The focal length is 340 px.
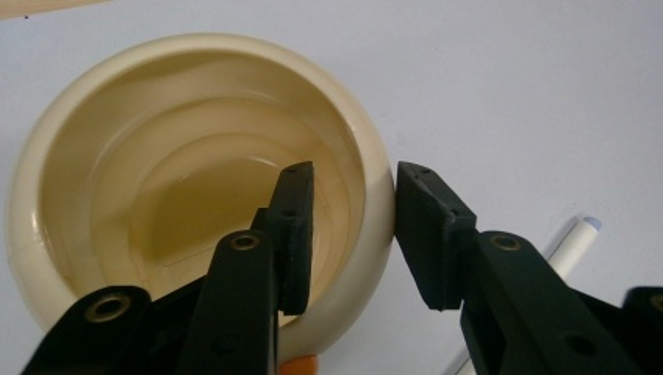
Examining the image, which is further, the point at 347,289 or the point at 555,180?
the point at 555,180

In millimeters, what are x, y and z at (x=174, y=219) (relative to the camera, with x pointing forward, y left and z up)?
(166, 77, -16)

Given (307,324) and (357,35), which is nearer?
(307,324)

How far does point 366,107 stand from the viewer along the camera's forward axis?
21.3cm

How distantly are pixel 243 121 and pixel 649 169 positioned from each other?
0.933 ft

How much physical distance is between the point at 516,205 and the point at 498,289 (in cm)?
17.5

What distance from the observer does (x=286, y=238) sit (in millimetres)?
76

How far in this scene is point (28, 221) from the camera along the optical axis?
0.09m

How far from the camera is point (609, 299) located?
8.21 inches

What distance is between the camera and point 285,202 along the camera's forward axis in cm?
8.4

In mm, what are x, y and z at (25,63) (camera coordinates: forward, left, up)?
(182, 165, 67)

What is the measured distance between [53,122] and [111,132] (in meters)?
0.02

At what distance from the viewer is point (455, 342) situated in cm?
18.3

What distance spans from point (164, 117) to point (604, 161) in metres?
0.28

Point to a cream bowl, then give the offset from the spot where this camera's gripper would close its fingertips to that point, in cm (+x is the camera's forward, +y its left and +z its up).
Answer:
[194,194], offset (5.6, 7.7, -0.1)

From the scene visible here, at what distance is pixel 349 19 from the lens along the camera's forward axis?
229 mm

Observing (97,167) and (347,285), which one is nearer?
(347,285)

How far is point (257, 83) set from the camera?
0.415 feet
